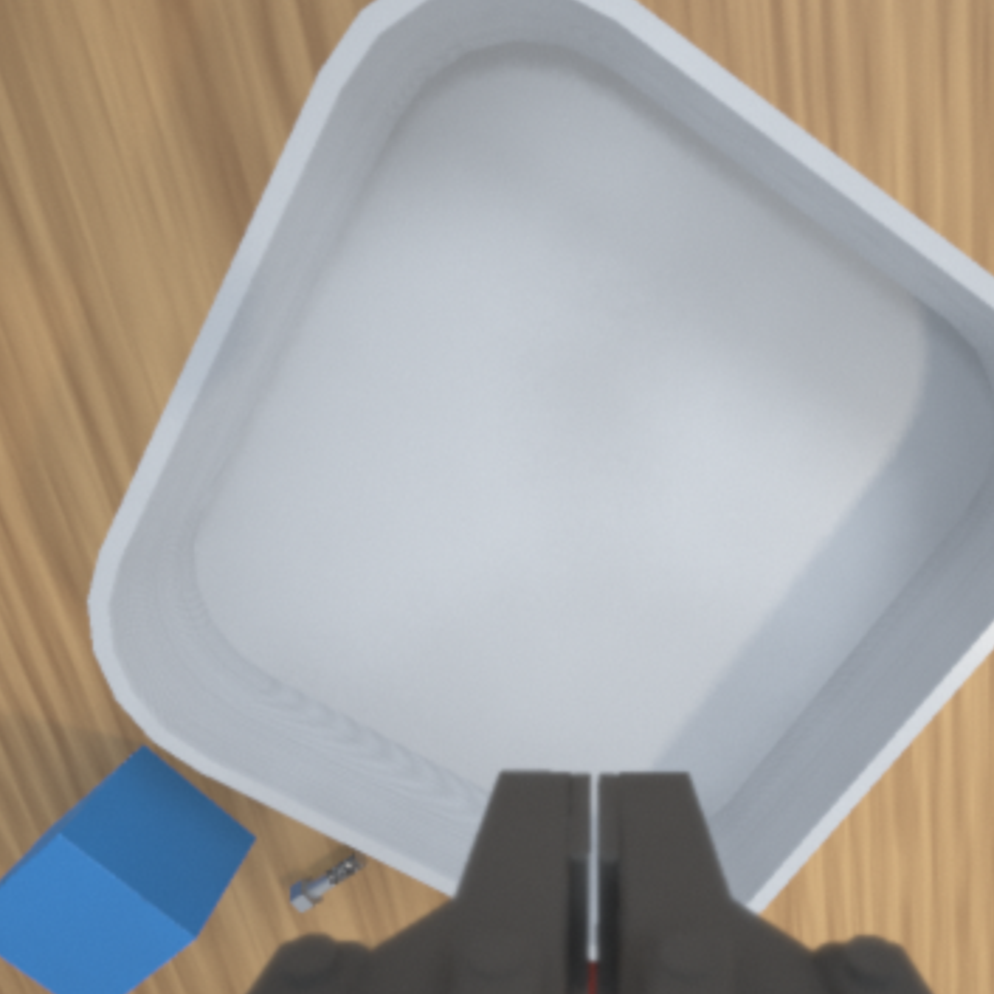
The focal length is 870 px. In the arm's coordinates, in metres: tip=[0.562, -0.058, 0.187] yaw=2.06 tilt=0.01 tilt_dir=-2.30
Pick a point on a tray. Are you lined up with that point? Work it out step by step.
Tray: pixel (581, 449)
Going straight down, the gripper lands at: (598, 507)
Offset right in the image ≈ -0.005 m
Offset up in the image ≈ 0.016 m
Image right, in the arm's axes = (cos(yaw), sin(yaw)) = (cos(2.06), sin(2.06)) = (-0.470, 0.883)
Image up, in the arm's axes = (-sin(yaw), cos(yaw)) = (-0.883, -0.470)
Move = offset right * image right + offset up * image up = -0.005 * (-0.470, 0.883) + 0.016 * (-0.883, -0.470) = (-0.012, -0.012) m
Goal = tip + move = (0.562, -0.058) + (-0.012, -0.012) = (0.550, -0.070) m
Length of the move = sqrt((-0.012)^2 + (-0.012)^2) = 0.017 m
Lined up (within 0.02 m)? 0.017 < 0.02, so yes
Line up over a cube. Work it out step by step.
Cube: pixel (114, 885)
Going straight down, the gripper lands at: (598, 507)
Offset right in the image ≈ -0.129 m
Offset up in the image ≈ -0.096 m
Image right, in the arm's axes = (cos(yaw), sin(yaw)) = (cos(2.06), sin(2.06)) = (-0.470, 0.883)
Image up, in the arm's axes = (-sin(yaw), cos(yaw)) = (-0.883, -0.470)
Move = offset right * image right + offset up * image up = -0.129 * (-0.470, 0.883) + (-0.096) * (-0.883, -0.470) = (0.145, -0.069) m
Goal = tip + move = (0.562, -0.058) + (0.145, -0.069) = (0.707, -0.127) m
Length of the move = sqrt(0.145^2 + (-0.069)^2) = 0.161 m
Lined up already (within 0.02 m)? 0.161 >= 0.02, so no
